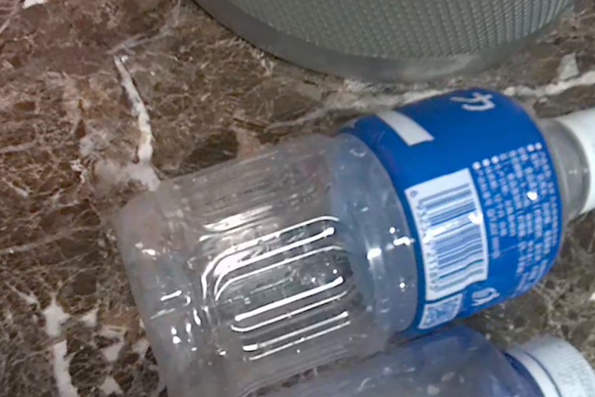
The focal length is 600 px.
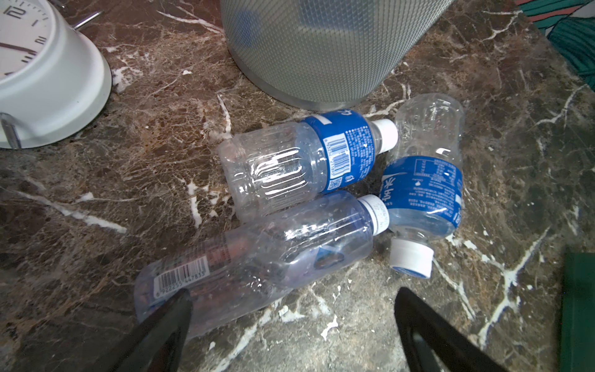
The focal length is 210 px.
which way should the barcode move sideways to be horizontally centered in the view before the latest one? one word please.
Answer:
Left
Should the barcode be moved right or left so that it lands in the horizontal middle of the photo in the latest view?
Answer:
Right
